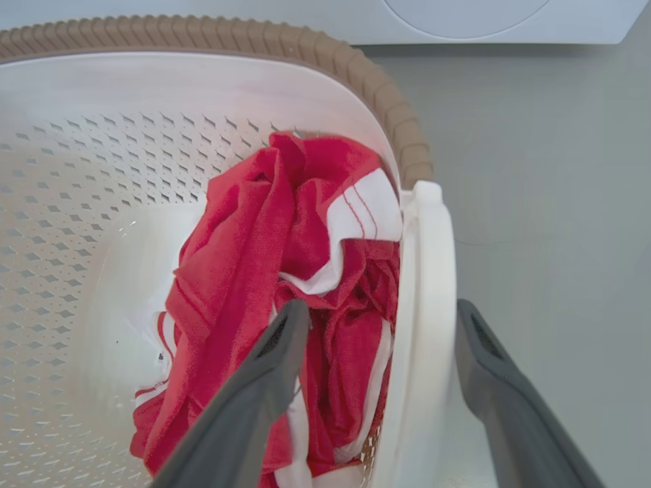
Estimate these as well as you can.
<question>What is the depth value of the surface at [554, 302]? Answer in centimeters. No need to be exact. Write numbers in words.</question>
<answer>Twenty-two centimetres.</answer>
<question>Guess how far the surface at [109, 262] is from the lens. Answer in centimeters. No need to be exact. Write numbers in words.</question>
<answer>Twenty-eight centimetres.</answer>
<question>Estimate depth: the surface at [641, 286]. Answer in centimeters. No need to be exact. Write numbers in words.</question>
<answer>Twenty centimetres.</answer>
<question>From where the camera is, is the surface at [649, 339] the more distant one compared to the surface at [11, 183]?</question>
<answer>Nope.</answer>
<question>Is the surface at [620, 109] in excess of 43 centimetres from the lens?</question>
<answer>Nope.</answer>
